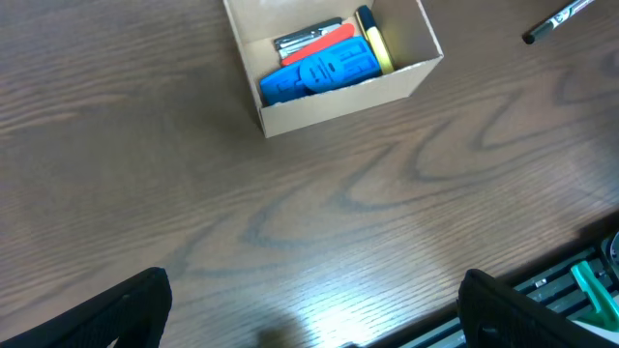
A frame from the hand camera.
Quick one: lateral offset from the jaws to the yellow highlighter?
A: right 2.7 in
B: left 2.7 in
A
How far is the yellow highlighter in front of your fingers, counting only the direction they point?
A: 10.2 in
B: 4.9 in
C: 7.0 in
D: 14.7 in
D
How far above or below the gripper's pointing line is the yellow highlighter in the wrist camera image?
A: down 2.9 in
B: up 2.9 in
B
